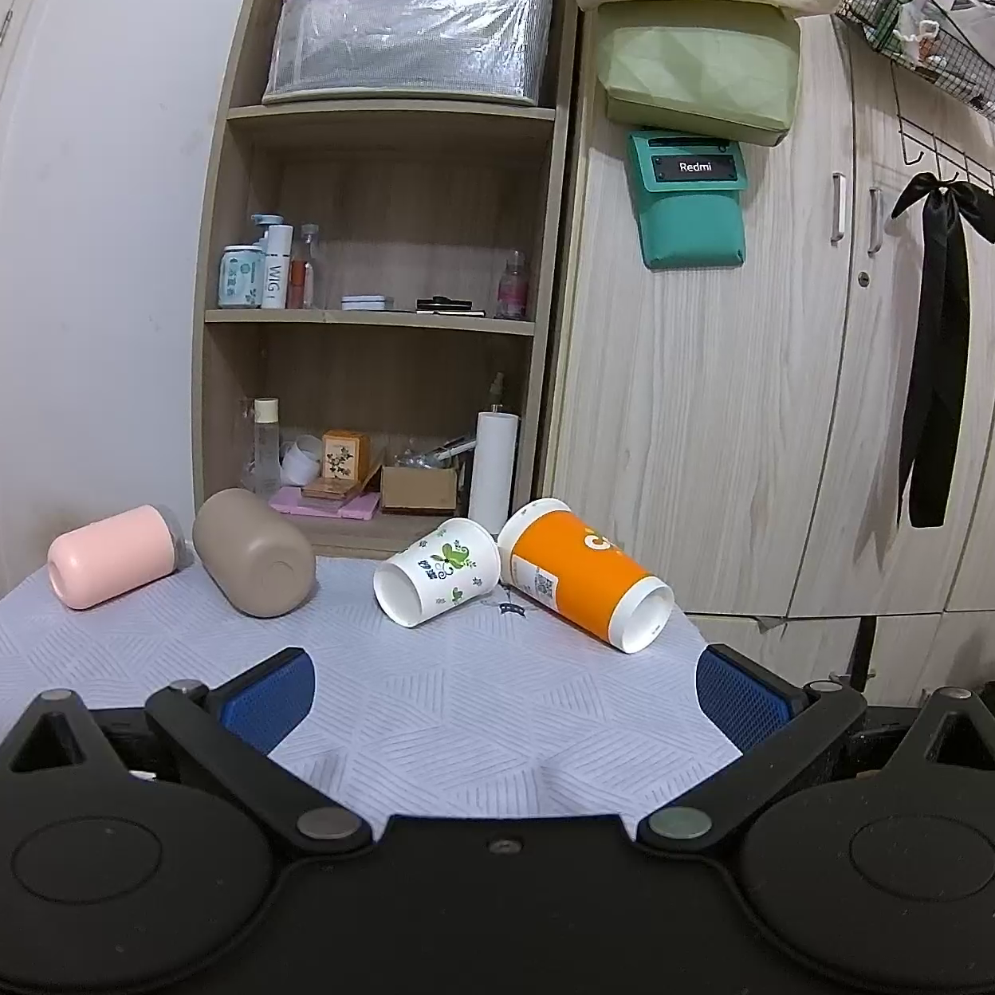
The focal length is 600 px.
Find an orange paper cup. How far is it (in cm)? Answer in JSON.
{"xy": [556, 560], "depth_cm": 45.8}
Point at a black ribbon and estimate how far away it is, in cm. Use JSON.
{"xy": [937, 380], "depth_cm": 59.9}
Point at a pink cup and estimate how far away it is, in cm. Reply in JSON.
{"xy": [131, 549], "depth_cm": 40.1}
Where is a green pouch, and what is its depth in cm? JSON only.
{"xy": [702, 67], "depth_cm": 49.3}
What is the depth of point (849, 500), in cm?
76.2
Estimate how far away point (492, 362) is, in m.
1.020
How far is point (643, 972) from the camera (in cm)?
3.7
